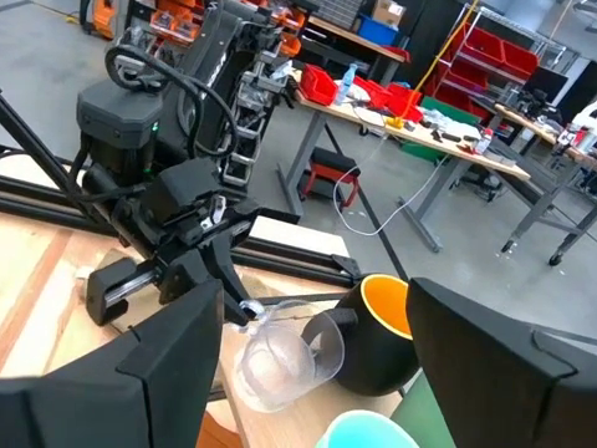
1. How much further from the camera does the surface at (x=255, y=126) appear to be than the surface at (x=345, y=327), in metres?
approximately 1.81 meters
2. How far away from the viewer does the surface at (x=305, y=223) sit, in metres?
approximately 2.64 meters
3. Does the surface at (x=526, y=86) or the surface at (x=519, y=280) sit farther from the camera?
the surface at (x=526, y=86)
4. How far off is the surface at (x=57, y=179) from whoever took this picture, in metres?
approximately 0.60 meters
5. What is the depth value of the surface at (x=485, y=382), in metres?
approximately 0.07 meters
